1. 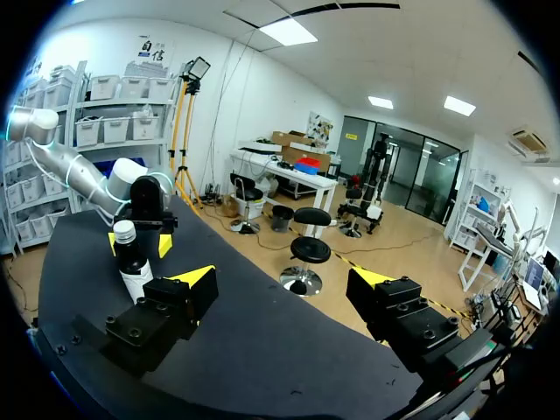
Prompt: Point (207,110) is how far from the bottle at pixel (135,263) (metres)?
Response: 2.40

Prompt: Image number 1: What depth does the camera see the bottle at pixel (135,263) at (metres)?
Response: 0.22

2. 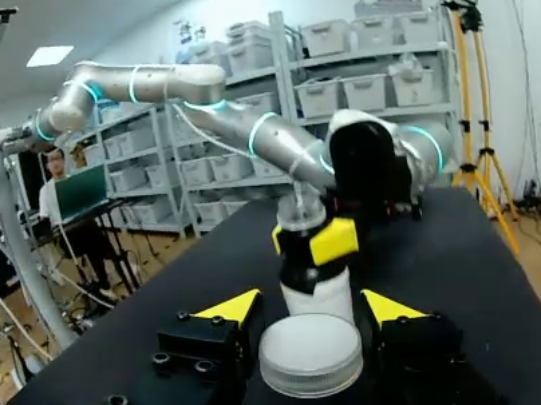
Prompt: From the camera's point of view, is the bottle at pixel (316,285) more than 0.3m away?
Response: no

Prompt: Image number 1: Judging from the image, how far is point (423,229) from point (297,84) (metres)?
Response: 3.82

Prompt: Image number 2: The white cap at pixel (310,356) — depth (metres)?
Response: 0.08

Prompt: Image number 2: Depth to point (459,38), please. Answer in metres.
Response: 1.14

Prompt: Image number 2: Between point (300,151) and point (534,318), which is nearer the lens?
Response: point (534,318)

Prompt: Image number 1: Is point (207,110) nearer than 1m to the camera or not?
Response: no

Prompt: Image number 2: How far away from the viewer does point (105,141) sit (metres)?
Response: 2.61

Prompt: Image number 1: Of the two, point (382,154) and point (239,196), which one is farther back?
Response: point (382,154)

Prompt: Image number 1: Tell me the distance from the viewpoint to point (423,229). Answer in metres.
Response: 3.00

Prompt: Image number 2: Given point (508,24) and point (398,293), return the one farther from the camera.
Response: point (508,24)

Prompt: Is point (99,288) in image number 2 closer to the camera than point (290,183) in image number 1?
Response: yes

